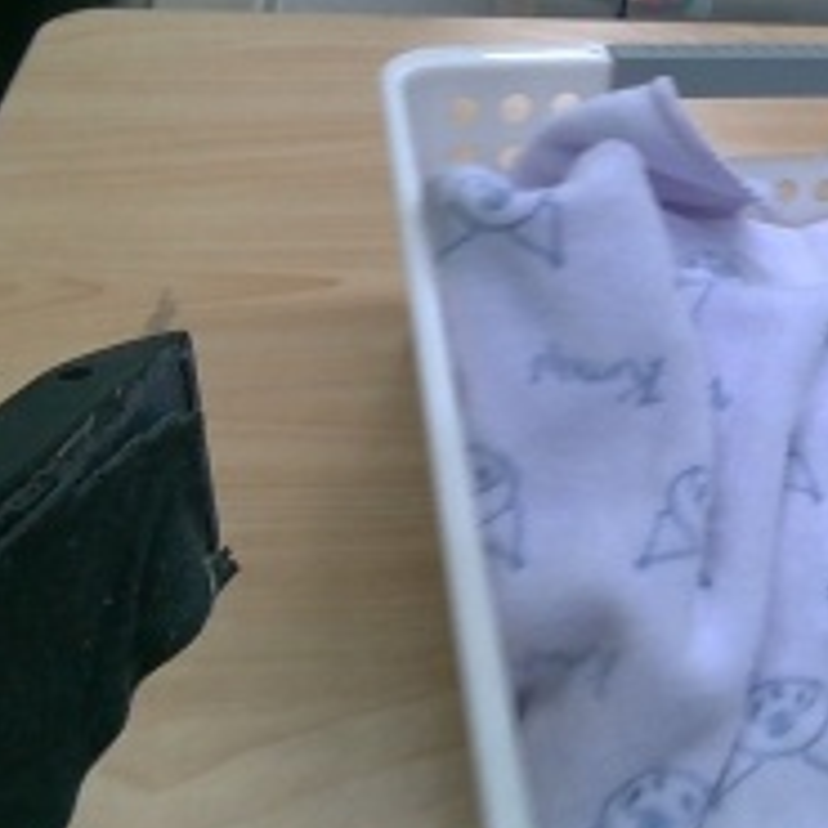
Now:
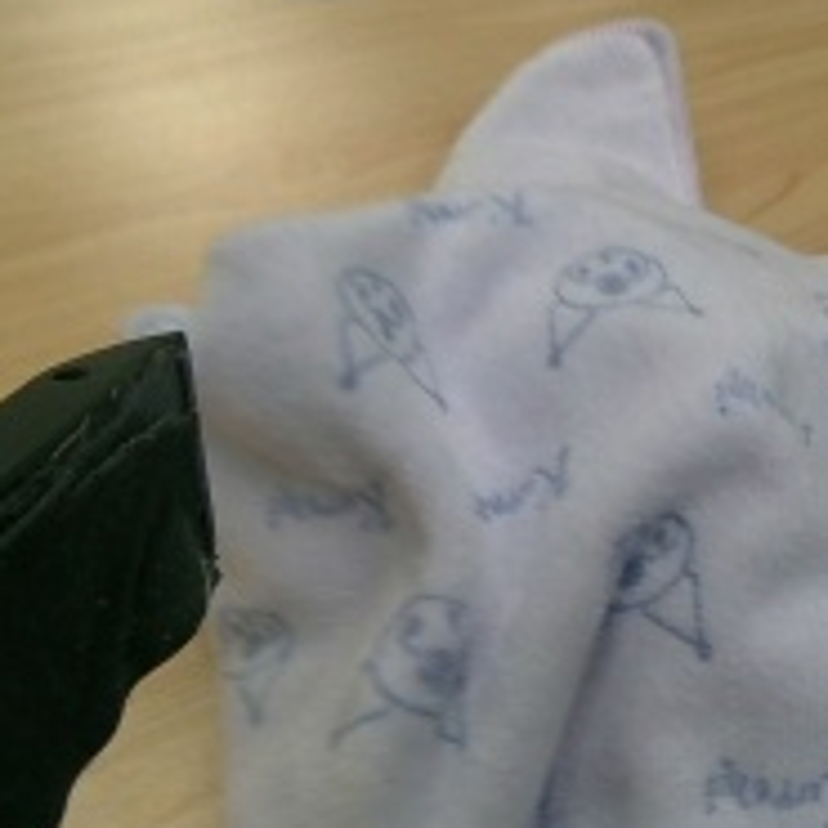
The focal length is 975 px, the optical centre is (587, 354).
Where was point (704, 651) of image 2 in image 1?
out of view
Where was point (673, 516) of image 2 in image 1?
out of view
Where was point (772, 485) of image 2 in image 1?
out of view
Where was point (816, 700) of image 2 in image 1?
out of view
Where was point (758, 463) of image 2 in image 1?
out of view
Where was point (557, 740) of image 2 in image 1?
out of view
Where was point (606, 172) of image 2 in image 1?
out of view
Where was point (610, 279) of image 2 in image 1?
out of view
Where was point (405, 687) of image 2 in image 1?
out of view
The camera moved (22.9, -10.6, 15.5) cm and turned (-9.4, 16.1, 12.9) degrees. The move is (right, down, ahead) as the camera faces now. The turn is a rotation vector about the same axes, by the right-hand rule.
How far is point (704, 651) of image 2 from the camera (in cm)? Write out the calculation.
Same point in image 1: out of view, so can't triangulate
Depth: about 14.5 cm
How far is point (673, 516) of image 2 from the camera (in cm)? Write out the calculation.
Same point in image 1: out of view, so can't triangulate
Depth: about 15.2 cm
